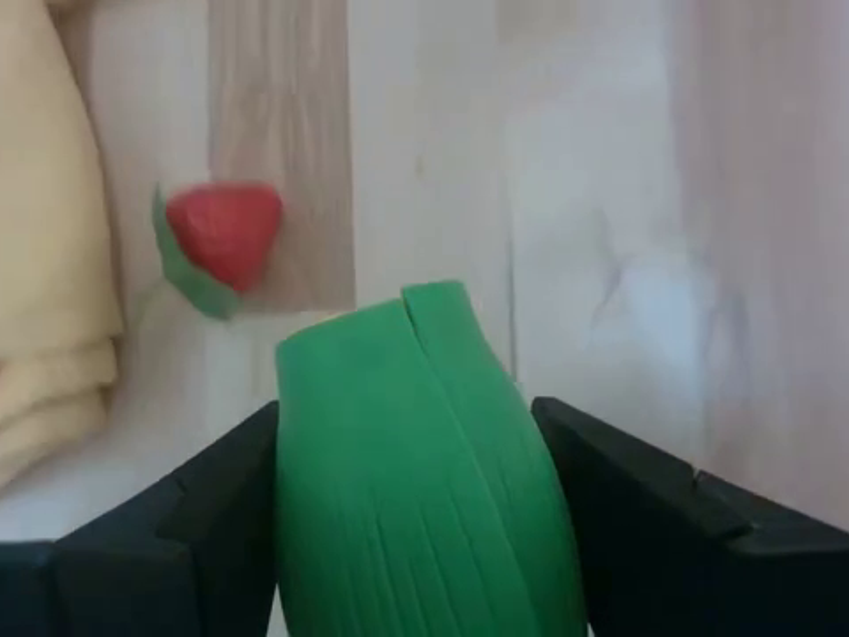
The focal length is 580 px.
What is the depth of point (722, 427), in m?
0.14
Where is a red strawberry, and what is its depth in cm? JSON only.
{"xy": [225, 214], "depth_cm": 14.9}
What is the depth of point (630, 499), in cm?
7.3
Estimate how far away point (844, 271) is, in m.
0.14
